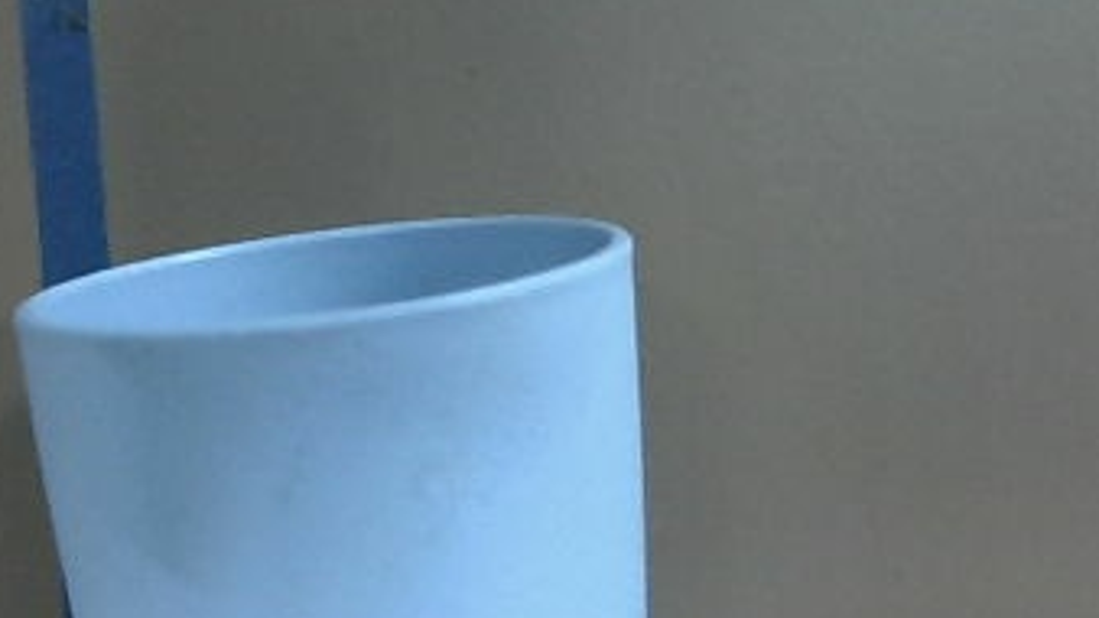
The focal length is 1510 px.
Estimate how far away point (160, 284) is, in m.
0.228
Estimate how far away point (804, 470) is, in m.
0.268
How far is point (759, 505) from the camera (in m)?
0.266
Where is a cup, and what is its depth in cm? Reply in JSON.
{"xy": [339, 456], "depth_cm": 17.0}
